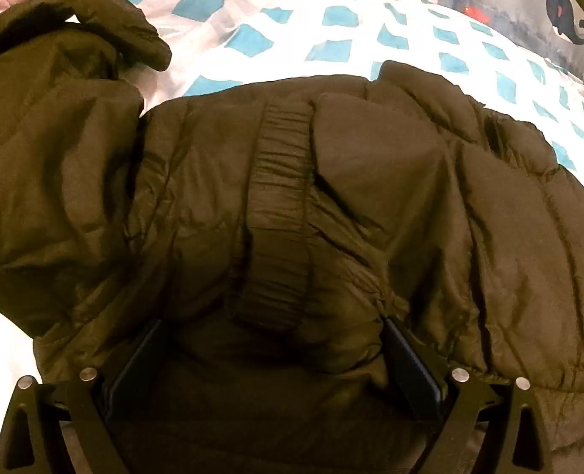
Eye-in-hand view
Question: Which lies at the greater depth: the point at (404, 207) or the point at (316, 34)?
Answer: the point at (316, 34)

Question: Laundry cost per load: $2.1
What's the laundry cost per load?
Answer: The laundry cost per load is $2.1.

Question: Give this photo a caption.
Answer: A crumpled dark brown garment lies in front of a robot gripper.

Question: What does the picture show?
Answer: A wrinkled, dark brownish garment lies on a white and light-blue patterned cloth, with black gripper fingers at the bottom edge.

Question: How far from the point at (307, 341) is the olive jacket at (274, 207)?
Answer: Best guess: 6.0 cm.

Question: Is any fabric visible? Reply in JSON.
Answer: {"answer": "yes"}

